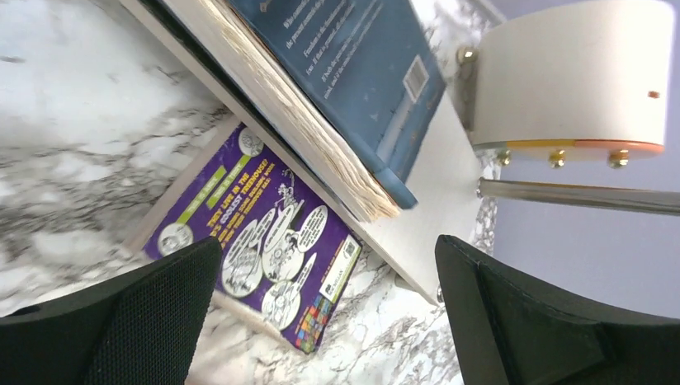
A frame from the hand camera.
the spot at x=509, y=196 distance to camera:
474 mm.
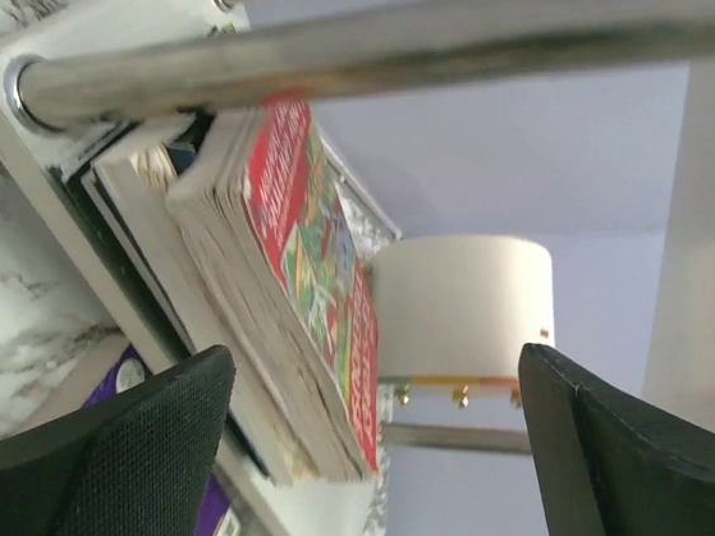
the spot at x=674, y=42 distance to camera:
144 mm.
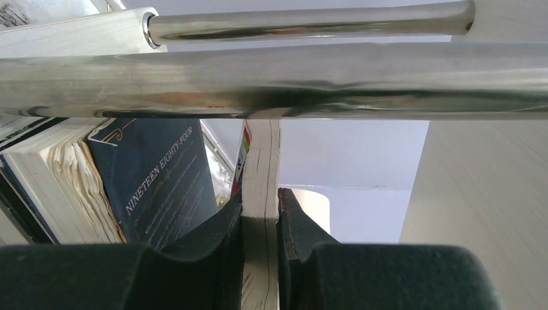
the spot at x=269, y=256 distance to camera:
113 mm.
